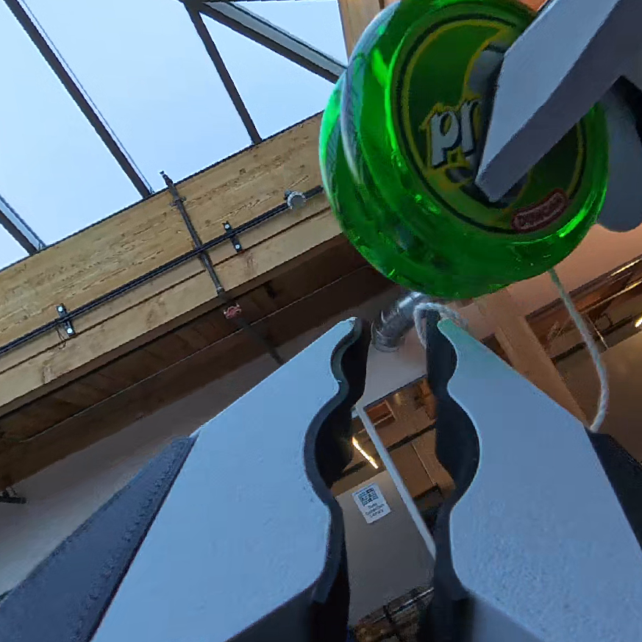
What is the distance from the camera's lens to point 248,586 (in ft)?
0.232

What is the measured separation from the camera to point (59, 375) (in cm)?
394.6

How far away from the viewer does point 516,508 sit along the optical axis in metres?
0.077

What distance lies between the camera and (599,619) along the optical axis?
0.199 ft

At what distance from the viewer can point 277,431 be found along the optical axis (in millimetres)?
97

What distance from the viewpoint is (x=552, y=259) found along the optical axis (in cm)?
11.4

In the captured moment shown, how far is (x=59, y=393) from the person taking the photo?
188.73 inches

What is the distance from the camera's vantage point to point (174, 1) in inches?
148.96

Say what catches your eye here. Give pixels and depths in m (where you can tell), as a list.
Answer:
- white string (604, 386)
- wooden beam (39, 318): 4.111 m
- yoyo (428, 158): 0.104 m
